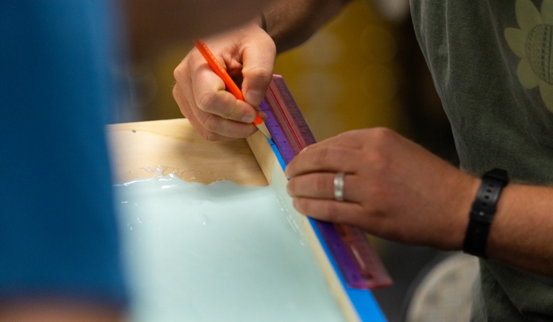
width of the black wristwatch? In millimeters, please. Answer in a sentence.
The black wristwatch has a width of 19 mm.

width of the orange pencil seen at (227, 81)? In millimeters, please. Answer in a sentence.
The orange pencil seen at (227, 81) has a width of 8 mm.

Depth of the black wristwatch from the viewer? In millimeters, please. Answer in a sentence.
In camera coordinates, the black wristwatch has a depth of 630 mm.

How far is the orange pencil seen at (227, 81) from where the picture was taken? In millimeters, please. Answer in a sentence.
The depth of the orange pencil seen at (227, 81) is 774 mm.

